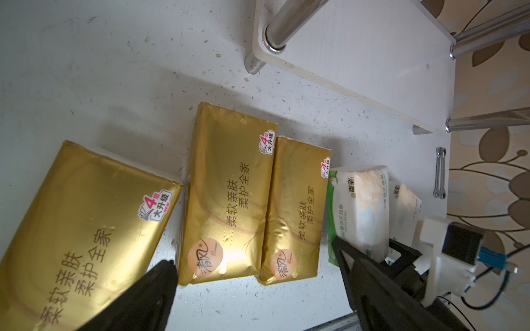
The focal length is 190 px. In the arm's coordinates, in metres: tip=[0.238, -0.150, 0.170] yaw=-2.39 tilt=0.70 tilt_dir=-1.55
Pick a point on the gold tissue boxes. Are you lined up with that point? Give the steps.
Gold tissue boxes: at (229, 194)
Spot straight below the gripper: (219, 227)
Offset right in the image ≈ 0.009 m
Offset up in the image ≈ 0.027 m
Image right, in the arm's axes = (cos(yaw), sin(yaw)) = (cos(-2.39), sin(-2.39)) = (-0.731, -0.683)
Image up, in the arm's axes = (-sin(yaw), cos(yaw)) = (0.683, -0.731)
Move = offset right × image right + offset up × image up = 0.009 × (-0.731, -0.683) + 0.027 × (0.683, -0.731) = (0.012, -0.026) m
Goal = tip + move = (0.238, -0.150) + (0.012, -0.026) = (0.250, -0.176) m
Length of the move = √(0.012² + (-0.026)²) = 0.029 m
Lined up (within 0.02 m)? 0.029 ≥ 0.02, so no
